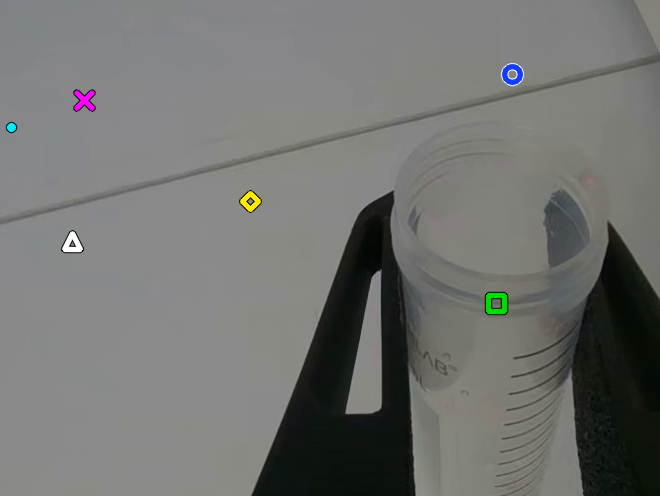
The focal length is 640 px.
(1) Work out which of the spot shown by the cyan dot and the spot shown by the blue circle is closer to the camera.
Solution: spot shown by the blue circle
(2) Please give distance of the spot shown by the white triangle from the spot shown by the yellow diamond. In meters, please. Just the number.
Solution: 0.124
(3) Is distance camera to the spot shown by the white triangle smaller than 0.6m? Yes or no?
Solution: Yes.
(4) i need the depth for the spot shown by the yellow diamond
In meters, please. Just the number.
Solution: 0.428
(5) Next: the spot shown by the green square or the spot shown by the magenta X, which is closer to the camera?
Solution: spot shown by the green square
